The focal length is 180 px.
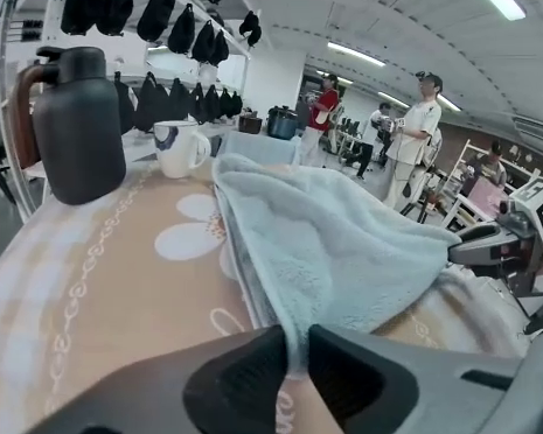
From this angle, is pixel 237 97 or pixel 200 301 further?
pixel 237 97

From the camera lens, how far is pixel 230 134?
1.462m

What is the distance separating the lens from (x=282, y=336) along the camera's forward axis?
0.087 m

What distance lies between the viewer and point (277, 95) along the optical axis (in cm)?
473.3

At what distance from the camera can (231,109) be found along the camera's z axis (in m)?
1.596

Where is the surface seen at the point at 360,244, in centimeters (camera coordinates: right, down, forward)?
(8.9, 2.7, 16.1)

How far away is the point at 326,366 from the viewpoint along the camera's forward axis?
69 millimetres

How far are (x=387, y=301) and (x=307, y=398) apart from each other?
0.105m

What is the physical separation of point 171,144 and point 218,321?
0.905 ft

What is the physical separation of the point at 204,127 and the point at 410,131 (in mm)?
1669

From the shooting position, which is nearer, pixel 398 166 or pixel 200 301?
pixel 200 301

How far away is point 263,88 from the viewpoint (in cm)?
461.7

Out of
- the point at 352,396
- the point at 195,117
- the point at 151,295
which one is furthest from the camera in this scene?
the point at 195,117

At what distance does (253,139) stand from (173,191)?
4.434 ft

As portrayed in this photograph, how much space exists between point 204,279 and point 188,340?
55mm

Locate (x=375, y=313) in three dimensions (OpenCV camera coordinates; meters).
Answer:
(0.087, 0.081, 0.120)

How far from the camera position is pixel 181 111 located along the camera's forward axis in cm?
88.9

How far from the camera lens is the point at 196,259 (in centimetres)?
16.6

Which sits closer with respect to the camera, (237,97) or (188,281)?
(188,281)

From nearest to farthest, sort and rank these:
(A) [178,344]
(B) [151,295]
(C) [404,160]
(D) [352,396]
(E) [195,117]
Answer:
1. (D) [352,396]
2. (A) [178,344]
3. (B) [151,295]
4. (E) [195,117]
5. (C) [404,160]

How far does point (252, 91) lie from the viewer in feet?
15.308

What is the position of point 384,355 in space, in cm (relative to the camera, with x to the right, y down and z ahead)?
(4.6, 5.7, 5.1)

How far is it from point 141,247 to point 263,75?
592.6cm
